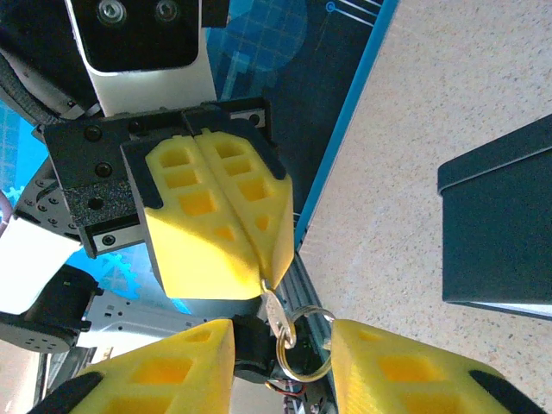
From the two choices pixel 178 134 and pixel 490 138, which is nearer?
pixel 178 134

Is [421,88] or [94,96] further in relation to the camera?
[421,88]

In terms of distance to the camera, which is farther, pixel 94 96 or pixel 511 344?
pixel 511 344

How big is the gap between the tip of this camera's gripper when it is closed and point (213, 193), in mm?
48

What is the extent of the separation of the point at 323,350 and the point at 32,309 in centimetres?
39.5

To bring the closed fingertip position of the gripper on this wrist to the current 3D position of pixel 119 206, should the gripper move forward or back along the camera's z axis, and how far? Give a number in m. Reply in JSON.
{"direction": "forward", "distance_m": 0.057}

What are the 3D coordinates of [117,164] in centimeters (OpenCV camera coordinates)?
(-6.6, -1.9, 13.9)

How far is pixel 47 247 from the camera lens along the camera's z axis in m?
0.282

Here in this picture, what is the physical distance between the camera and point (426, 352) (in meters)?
0.070

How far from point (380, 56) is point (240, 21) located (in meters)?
0.272

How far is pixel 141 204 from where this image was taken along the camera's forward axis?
0.103 m

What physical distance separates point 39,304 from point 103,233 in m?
0.321

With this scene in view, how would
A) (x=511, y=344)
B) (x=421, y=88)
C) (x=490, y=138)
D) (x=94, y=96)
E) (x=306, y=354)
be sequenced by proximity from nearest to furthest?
1. (x=94, y=96)
2. (x=511, y=344)
3. (x=490, y=138)
4. (x=421, y=88)
5. (x=306, y=354)

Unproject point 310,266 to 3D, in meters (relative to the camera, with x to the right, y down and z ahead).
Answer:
(0.064, 0.109, 0.662)

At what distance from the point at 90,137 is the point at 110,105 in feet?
0.073

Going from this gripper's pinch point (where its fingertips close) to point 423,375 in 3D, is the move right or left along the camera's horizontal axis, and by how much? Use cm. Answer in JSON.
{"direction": "right", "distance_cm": 2.8}

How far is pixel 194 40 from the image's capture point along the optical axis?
0.129 meters

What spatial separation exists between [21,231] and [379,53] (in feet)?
1.944

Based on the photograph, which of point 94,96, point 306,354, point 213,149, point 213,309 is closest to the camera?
point 213,149

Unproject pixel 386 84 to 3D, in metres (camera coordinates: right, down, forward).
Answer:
(0.178, -0.204, 0.545)

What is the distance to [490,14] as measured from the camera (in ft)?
1.190

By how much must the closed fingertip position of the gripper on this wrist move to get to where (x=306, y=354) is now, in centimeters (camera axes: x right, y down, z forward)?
(4.6, 20.0, 45.3)

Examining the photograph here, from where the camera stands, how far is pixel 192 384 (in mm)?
61

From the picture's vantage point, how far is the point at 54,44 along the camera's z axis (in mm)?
170

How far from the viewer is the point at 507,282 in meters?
0.140

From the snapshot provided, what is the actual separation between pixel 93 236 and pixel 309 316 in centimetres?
50.2

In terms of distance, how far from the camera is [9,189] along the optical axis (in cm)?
60.8
